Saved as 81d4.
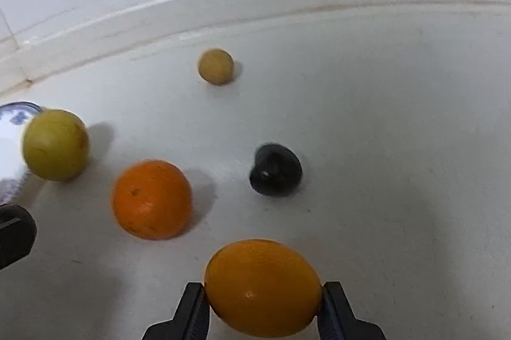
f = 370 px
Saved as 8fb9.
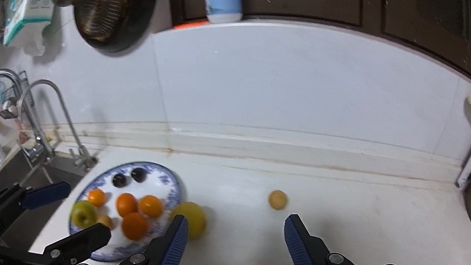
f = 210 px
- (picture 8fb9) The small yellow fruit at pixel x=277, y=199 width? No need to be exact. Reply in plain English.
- Around 1 inch, I'd say.
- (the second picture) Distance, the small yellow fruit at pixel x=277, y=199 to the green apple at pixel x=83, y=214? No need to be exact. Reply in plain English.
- Estimated: 12 inches.
